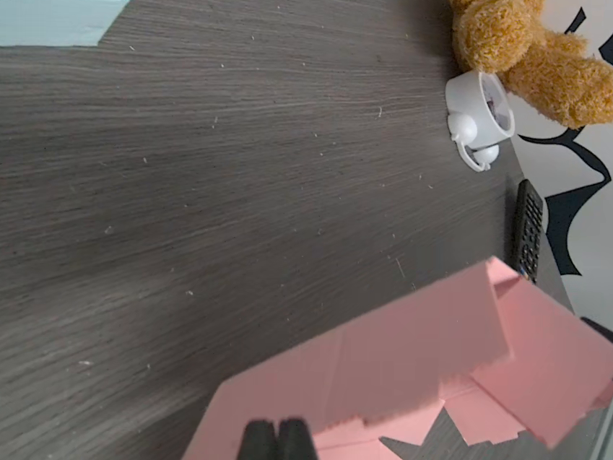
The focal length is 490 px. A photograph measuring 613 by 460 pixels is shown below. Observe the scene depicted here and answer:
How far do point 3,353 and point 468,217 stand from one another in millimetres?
451

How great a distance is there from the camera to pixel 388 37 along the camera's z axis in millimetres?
500

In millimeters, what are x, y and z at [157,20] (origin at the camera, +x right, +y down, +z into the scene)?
(-91, -120, 279)

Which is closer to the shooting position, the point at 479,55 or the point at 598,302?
the point at 479,55

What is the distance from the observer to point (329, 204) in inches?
14.24

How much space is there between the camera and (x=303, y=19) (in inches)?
15.48

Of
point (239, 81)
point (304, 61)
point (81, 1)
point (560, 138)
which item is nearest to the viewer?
point (81, 1)

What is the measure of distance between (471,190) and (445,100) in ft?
0.332

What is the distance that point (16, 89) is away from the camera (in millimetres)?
210

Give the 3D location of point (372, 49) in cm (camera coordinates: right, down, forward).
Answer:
(6.4, -16.7, 46.8)

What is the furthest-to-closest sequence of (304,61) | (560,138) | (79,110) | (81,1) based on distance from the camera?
(560,138), (304,61), (79,110), (81,1)

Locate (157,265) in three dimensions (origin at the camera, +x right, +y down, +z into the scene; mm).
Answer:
(-77, 16, 246)

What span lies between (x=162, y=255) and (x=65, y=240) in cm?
5.0

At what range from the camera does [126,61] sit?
0.842 feet

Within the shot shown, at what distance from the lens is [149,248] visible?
0.804 feet

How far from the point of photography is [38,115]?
0.215 metres

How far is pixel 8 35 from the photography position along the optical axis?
0.203 m

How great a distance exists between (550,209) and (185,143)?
642 millimetres

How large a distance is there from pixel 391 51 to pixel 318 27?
118 mm

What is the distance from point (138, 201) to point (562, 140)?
667mm

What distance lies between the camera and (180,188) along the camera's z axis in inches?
10.49

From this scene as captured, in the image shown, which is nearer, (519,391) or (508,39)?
(519,391)

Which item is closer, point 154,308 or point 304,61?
point 154,308
